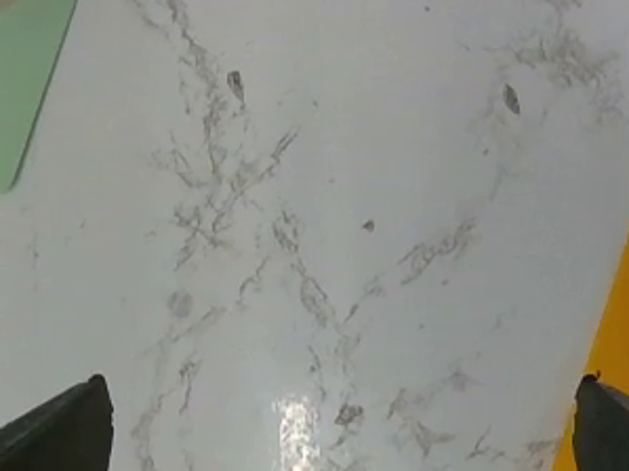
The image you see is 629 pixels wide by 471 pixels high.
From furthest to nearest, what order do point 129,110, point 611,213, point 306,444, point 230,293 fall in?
point 129,110
point 230,293
point 306,444
point 611,213

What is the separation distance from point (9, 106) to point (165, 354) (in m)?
0.157

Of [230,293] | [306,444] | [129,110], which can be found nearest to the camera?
[306,444]

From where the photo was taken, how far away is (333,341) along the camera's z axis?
1.170 ft

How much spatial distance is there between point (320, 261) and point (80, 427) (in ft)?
0.773

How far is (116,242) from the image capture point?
1.313 ft

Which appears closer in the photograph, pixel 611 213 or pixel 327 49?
pixel 611 213

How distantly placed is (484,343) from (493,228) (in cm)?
4.8

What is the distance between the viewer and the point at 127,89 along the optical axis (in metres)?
0.411

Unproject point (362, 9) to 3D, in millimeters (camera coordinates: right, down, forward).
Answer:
(22, -101, 376)

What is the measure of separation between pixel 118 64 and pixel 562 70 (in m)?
0.213

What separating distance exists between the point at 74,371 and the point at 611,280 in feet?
0.819

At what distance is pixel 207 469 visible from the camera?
1.205 ft

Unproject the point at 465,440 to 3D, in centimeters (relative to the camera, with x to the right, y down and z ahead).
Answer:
(6.2, 8.4, 33.2)

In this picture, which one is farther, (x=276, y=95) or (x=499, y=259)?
(x=276, y=95)

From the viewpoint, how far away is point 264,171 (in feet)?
1.246

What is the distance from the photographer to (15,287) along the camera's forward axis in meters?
0.416

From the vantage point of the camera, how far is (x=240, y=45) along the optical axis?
1.292 ft

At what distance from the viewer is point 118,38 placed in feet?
1.368

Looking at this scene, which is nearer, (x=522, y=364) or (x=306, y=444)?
(x=522, y=364)

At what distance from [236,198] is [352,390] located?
0.338ft

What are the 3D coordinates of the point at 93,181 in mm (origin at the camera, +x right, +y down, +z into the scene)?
(-108, -26, 409)

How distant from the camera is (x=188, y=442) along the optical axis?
0.372m
